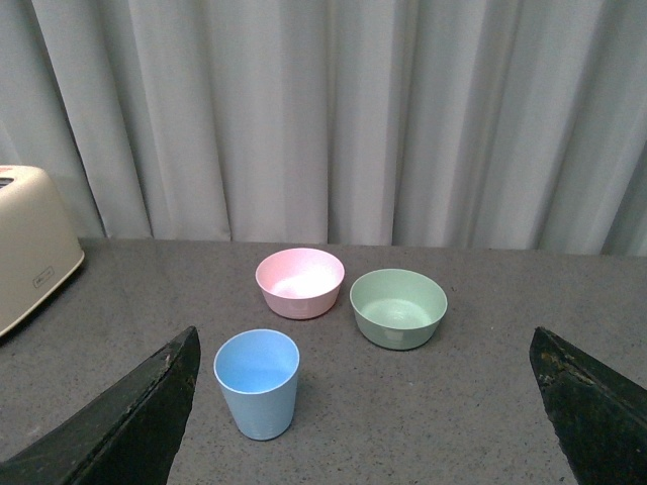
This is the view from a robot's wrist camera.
Which is nearer to us in this shot, the surface at (539,217) or the surface at (428,349)? That's the surface at (428,349).
Give me the range from the camera to the surface at (312,381). About 44.2 cm from the camera.
In three-dimensional space, how far apart are the surface at (428,349) and the surface at (592,164)? They're about 43.6 cm apart.
Which has the lower depth value, the surface at (589,342) or the surface at (592,164)? That's the surface at (589,342).
What's the length of the vector from the surface at (539,217) to the surface at (312,381)? It's about 48.2 cm.
